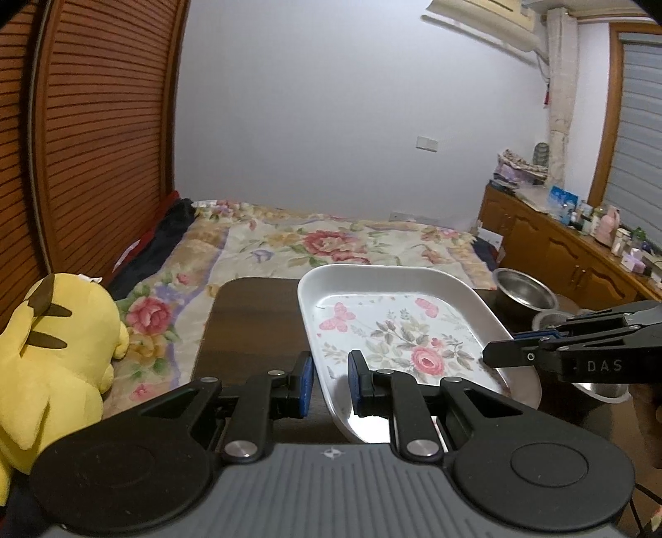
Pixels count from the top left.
Q1. When you look at this picture and think about how far things are from the camera, which would you say is nearer, point <188, 46> or point <98, 322>? Format: JSON
A1. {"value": "point <98, 322>"}

Q2. What's the camera depth reading for point <272, 163>? Give it in feet. Format: JSON
A2. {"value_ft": 6.4}

Q3. Compare point <424, 254> with point <265, 76>: which one is closer to the camera? Format: JSON
A3. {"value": "point <424, 254>"}

Q4. Depth reading at point <493, 69>? Give it in feet. Format: JSON
A4. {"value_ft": 5.5}

Q5. Give me the depth of point <233, 70>. Give it in feet. Format: JSON
A5. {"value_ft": 5.1}

